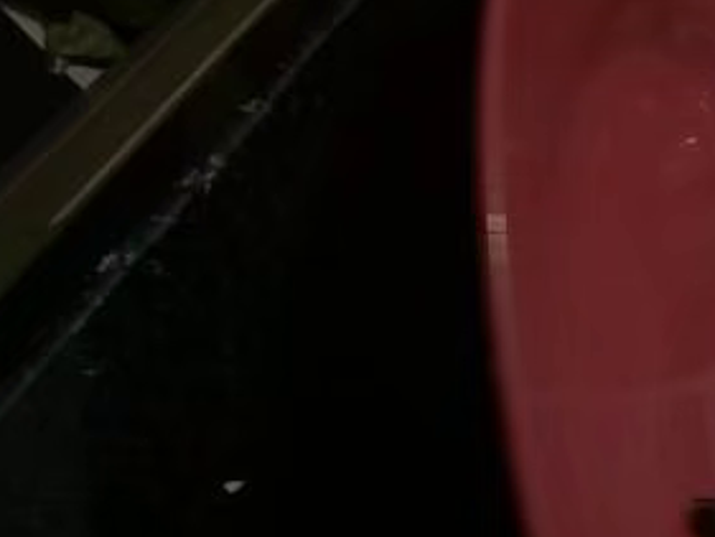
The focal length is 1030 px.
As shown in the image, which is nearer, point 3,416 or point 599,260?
point 3,416

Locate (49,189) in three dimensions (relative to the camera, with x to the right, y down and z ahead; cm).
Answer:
(-3.2, -0.8, 12.0)

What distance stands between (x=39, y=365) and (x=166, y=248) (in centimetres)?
2.1

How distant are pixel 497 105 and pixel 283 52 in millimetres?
54

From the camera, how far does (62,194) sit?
11.9cm

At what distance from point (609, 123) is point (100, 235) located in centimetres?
8.3

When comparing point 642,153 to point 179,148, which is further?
point 642,153

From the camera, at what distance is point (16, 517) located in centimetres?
10.1

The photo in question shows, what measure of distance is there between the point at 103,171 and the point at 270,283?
0.023 meters

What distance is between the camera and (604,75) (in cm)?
15.8

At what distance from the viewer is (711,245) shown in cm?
18.6

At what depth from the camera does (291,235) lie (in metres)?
0.135

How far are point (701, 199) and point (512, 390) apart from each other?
11.9 centimetres

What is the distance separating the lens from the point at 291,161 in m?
0.138

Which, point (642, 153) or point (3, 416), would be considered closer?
point (3, 416)

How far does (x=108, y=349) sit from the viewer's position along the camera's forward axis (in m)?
0.113

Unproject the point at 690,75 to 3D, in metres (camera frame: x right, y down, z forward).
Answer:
(0.061, -0.036, 0.186)

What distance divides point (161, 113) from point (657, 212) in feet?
0.282

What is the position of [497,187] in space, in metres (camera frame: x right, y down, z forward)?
(0.013, -0.007, 0.092)

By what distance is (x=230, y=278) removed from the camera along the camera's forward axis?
0.126 metres

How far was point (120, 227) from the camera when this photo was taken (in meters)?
0.120
